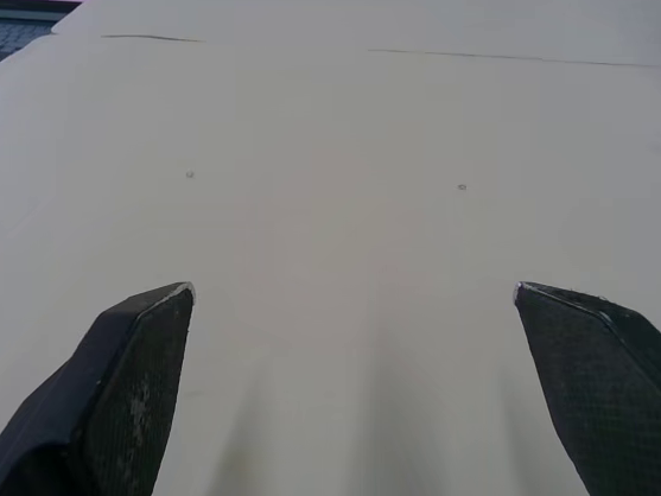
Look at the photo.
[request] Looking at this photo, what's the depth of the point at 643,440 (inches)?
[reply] 2.5 inches from the camera.
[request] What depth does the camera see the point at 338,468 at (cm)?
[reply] 12.7 centimetres.
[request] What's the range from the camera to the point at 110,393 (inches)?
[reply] The camera is 2.4 inches from the point at 110,393.
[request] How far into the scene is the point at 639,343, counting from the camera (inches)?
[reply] The depth is 2.7 inches.
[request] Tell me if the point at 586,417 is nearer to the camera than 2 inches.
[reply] No.
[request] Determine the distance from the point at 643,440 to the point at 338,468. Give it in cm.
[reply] About 8.1 centimetres, straight-line.
